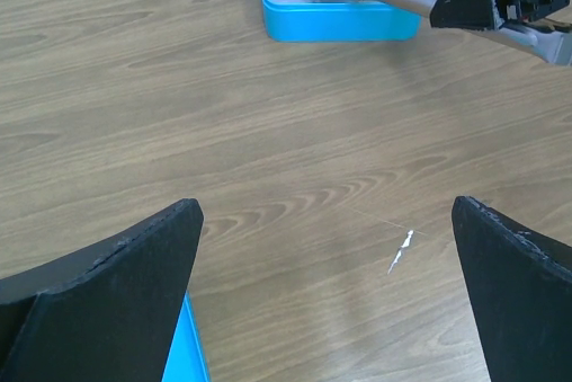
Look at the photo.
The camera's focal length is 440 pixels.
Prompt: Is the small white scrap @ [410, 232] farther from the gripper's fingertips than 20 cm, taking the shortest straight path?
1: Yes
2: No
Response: 1

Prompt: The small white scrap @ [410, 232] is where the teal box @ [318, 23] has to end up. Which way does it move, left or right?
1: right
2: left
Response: 1

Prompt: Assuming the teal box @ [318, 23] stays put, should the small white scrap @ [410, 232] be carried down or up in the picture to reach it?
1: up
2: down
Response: 1

